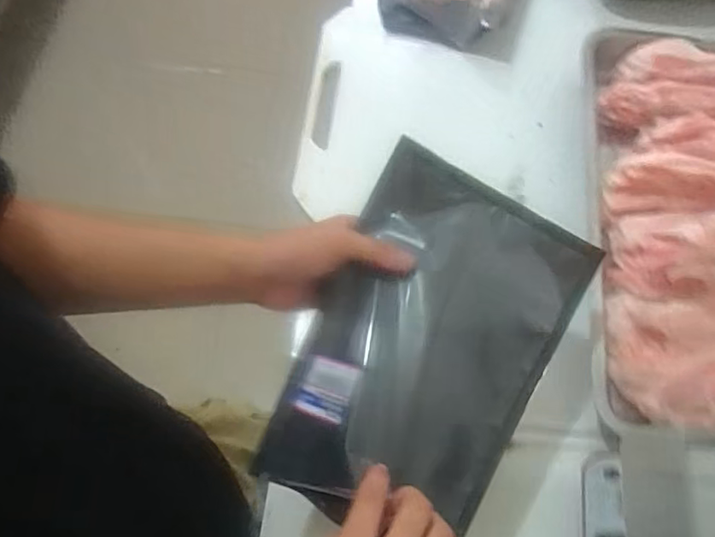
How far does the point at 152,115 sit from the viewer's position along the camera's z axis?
2.30m

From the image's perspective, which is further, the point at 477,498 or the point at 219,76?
the point at 219,76

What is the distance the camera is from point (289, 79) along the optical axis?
7.254 ft

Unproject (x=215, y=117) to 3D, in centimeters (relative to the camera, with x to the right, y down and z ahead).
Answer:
(-48.7, -51.7, 225.8)

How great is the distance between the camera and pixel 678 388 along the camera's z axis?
1.683ft

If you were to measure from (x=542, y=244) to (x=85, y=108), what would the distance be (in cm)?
220.2

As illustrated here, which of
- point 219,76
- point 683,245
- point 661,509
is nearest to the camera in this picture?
point 661,509

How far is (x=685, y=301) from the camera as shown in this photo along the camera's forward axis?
21.02 inches

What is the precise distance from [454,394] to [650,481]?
0.18m

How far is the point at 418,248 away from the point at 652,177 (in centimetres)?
29.8

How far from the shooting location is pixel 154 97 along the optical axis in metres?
2.29

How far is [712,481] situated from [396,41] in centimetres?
62.5

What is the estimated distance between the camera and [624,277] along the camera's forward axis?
1.861ft

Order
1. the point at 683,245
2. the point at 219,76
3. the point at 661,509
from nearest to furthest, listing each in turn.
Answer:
the point at 661,509 < the point at 683,245 < the point at 219,76

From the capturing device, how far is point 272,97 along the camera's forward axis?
2210mm

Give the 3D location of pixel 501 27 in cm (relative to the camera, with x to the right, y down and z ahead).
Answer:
(18.0, -28.7, 74.5)

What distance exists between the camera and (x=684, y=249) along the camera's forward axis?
53.2cm

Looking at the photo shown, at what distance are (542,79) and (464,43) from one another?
110 millimetres

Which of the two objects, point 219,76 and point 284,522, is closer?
point 284,522

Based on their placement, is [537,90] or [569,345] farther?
[537,90]

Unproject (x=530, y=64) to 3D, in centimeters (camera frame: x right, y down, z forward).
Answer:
(21.7, -24.6, 74.3)

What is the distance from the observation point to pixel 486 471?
0.45 metres

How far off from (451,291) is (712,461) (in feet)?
0.83
